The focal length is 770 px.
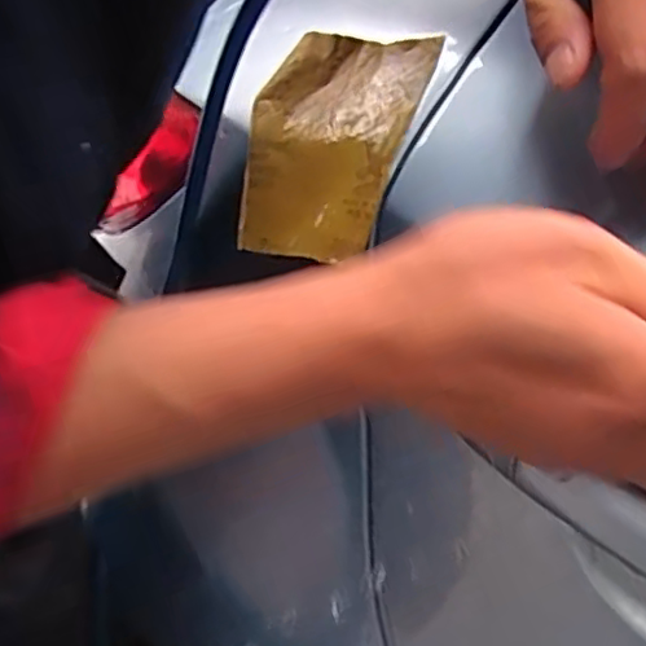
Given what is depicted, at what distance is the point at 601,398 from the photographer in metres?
0.223

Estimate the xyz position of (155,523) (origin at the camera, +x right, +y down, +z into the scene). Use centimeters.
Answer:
(-12.0, 14.4, 55.8)

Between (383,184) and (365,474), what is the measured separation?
0.512ft

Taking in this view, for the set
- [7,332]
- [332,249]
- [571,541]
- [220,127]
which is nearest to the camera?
[7,332]

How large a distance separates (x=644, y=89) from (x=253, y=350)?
156mm

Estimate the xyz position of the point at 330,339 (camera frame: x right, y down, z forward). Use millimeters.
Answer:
(2, 5, 245)

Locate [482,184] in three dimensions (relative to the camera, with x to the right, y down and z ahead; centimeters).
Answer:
(7.7, -6.7, 37.0)

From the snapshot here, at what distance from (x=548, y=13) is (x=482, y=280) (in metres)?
0.112

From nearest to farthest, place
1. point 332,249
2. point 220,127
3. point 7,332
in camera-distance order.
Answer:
point 7,332 → point 332,249 → point 220,127

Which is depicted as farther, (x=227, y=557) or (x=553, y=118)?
(x=227, y=557)

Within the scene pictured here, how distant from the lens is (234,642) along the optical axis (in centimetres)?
50.5

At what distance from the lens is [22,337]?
238mm

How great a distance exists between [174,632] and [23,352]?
0.372m

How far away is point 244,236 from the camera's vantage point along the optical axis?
42.6 centimetres

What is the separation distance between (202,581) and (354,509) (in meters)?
0.150

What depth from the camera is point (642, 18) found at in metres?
0.249

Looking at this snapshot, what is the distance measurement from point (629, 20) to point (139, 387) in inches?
7.81

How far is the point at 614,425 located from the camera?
229 mm

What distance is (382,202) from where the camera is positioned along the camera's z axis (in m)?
0.388

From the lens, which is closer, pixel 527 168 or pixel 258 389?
pixel 258 389

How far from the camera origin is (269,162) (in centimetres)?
43.7

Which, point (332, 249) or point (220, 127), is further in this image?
point (220, 127)

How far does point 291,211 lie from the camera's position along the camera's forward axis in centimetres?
41.0
